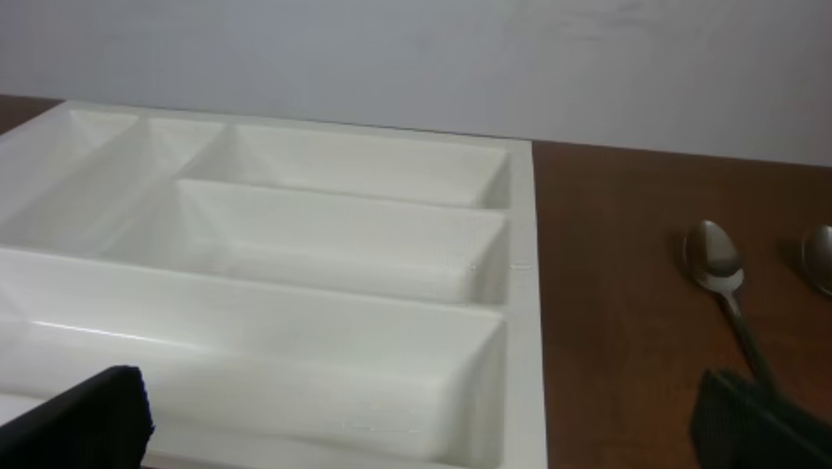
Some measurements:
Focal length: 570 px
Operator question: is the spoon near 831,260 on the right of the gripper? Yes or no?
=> yes
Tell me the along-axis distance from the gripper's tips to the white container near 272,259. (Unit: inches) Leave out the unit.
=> 11.2
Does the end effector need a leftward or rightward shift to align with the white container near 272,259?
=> left
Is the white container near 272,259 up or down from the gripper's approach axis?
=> down
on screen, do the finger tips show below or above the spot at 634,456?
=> above
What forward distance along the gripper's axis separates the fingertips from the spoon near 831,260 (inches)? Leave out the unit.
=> 10.9
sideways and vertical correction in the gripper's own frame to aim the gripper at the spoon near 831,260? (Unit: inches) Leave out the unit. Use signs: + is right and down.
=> (11.7, 5.8)
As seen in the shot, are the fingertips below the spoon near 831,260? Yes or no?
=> yes
